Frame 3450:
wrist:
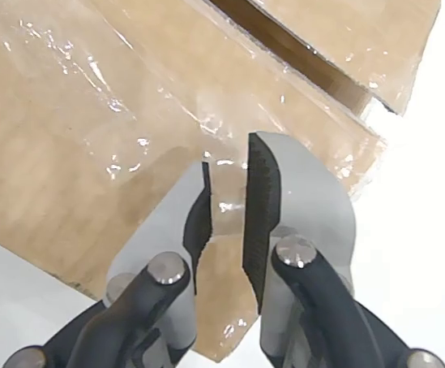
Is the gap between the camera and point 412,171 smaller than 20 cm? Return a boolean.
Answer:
false
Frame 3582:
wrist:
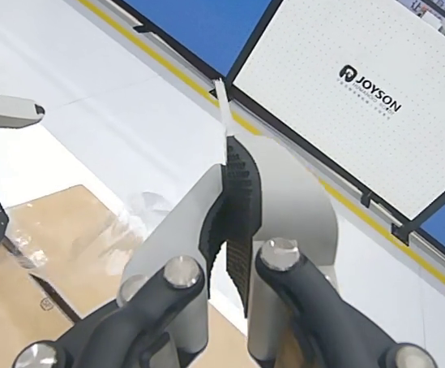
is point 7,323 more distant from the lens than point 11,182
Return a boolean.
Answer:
false
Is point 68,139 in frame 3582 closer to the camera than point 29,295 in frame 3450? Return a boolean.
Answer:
false
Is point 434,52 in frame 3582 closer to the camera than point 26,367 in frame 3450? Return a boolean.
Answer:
false
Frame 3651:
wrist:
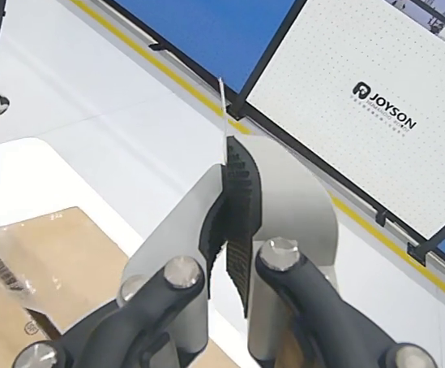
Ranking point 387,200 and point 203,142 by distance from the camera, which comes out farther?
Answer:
point 387,200
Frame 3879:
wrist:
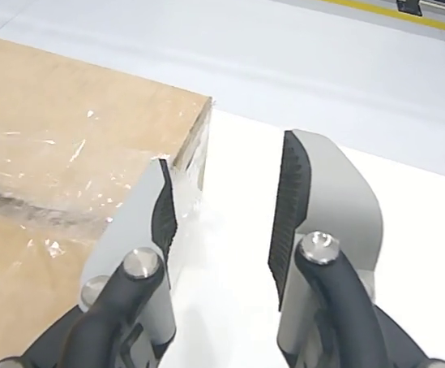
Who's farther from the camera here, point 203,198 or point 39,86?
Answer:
point 203,198
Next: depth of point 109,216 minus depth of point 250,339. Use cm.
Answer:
-12.7 cm
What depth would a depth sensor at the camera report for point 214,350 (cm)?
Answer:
32.8 cm
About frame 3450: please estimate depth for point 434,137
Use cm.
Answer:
40.6 cm
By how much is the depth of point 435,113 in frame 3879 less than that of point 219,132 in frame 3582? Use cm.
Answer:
65.2 cm
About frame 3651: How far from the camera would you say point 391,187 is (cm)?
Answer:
230.3 cm
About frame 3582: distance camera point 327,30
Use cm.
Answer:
211.1 cm
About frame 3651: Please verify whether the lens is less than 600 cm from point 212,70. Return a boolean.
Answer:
true
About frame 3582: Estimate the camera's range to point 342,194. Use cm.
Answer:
234.7 cm
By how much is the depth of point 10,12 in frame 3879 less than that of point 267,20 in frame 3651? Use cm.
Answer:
58.0 cm
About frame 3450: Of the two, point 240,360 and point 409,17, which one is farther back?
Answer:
point 240,360
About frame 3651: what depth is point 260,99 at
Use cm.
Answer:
243.5 cm
